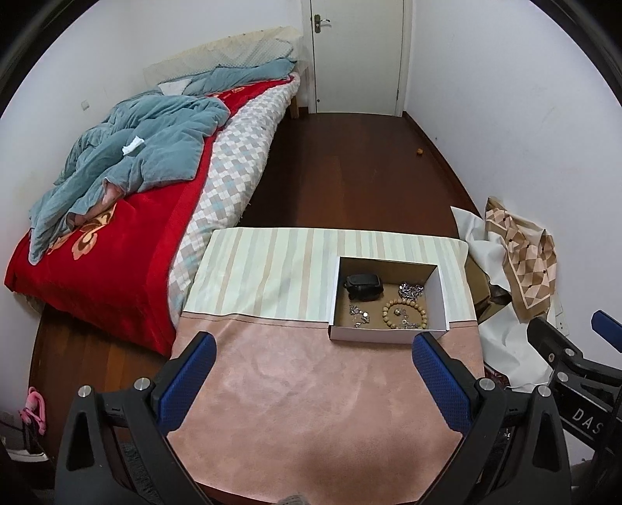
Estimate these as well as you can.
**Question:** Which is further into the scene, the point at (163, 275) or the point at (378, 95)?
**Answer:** The point at (378, 95)

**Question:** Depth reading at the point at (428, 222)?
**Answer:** 114.7 centimetres

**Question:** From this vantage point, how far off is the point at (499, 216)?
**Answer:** 75.9 centimetres

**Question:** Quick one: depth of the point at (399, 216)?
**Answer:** 117.5 centimetres

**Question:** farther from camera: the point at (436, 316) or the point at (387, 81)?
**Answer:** The point at (387, 81)

